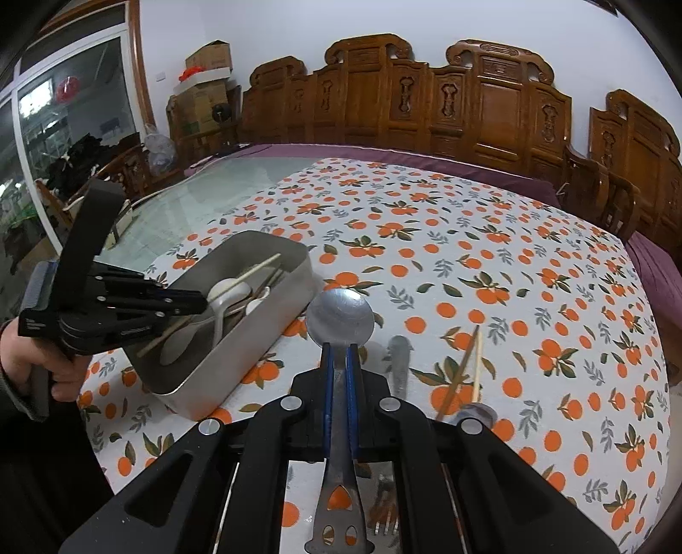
- point <337, 122> depth (centimeters): 127.7
- greater camera distance (the tray seen at <273, 328>, point <139, 180>): point <139, 180>
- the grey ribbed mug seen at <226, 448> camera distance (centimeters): not in the image
